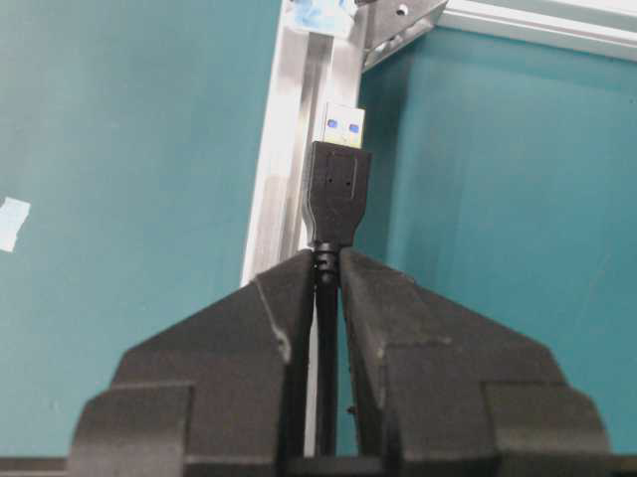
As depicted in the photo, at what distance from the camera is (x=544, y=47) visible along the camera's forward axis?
0.25 meters

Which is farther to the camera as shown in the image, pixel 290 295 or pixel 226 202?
pixel 226 202

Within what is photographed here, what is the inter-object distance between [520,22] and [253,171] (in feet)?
0.37

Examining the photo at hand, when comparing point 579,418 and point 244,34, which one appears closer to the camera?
point 579,418

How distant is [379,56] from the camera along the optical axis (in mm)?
232

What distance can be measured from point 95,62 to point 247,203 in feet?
0.25

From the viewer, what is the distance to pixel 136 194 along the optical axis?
0.736 feet

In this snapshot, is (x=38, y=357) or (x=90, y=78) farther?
(x=90, y=78)

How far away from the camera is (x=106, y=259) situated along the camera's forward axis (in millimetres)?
218

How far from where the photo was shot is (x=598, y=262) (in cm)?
23.8

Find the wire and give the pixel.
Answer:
[337, 204]

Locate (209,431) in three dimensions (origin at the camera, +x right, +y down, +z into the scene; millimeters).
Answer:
(-13, 22, 78)

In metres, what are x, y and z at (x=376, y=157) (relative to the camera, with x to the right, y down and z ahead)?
(0.023, -0.033, 0.237)

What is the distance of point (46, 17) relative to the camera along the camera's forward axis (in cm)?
23.5

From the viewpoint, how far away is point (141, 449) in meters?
0.08

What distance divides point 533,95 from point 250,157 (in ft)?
0.37

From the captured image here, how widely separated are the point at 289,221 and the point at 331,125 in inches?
1.83

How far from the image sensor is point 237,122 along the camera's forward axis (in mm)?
234
